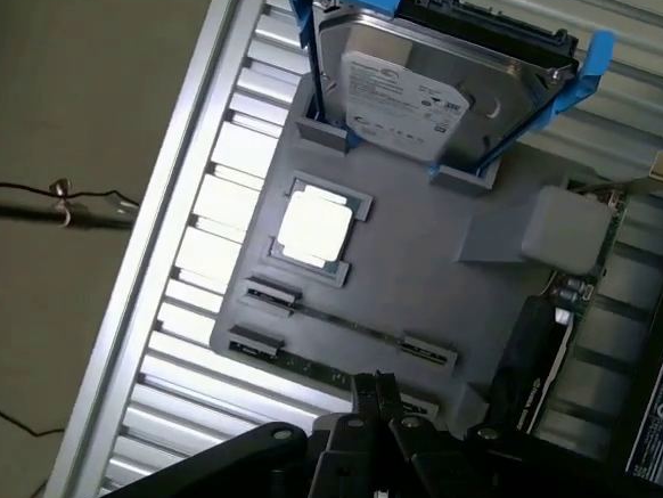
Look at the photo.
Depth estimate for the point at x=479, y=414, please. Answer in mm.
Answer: Roughly 269 mm
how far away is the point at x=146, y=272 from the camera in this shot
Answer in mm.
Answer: Roughly 325 mm
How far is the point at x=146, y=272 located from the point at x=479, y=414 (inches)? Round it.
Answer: Roughly 10 in
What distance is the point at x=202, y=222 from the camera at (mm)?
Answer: Roughly 324 mm
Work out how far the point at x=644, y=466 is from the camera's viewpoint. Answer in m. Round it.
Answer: Roughly 0.29 m
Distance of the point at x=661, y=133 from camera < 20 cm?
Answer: No
